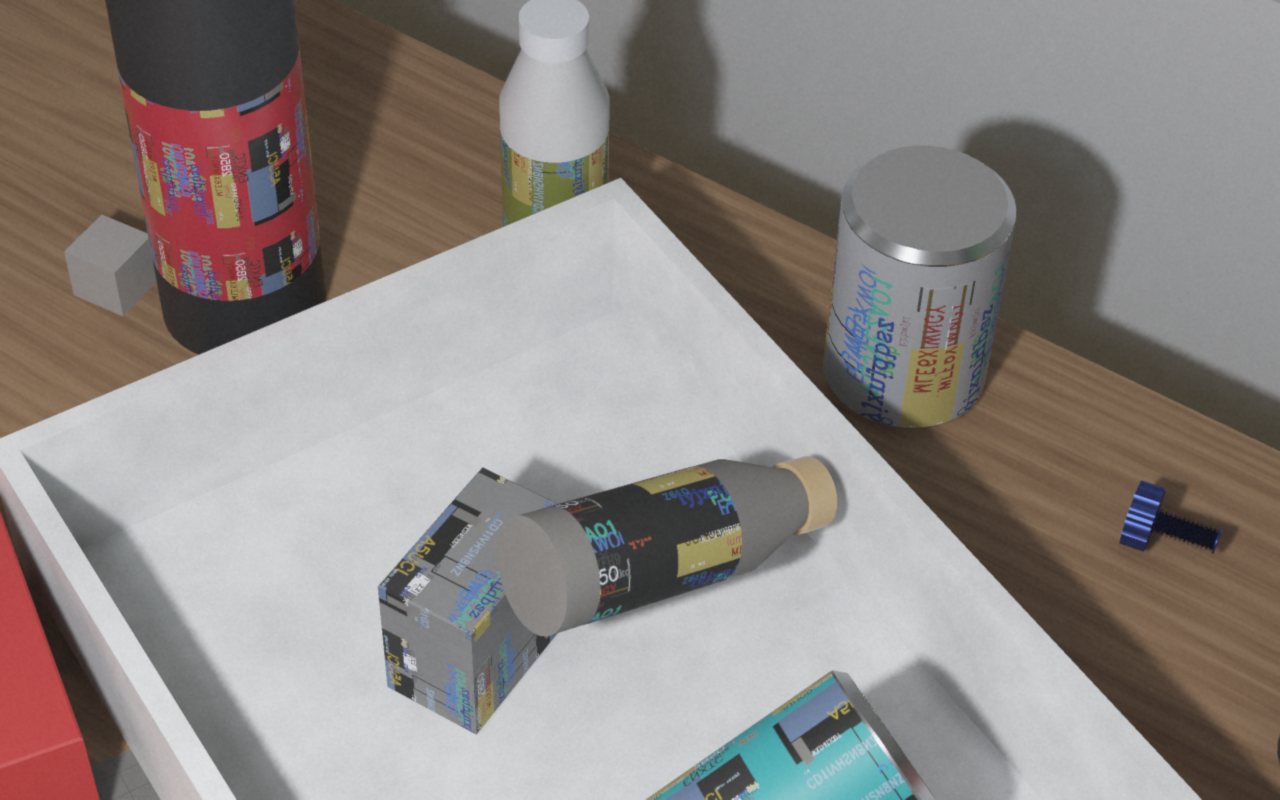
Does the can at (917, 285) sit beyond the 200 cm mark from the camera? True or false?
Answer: false
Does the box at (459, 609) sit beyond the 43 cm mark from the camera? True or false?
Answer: true
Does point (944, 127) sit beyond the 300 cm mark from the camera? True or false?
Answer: false
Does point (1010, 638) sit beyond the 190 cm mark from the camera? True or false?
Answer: false
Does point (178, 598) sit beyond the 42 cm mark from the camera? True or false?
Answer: true
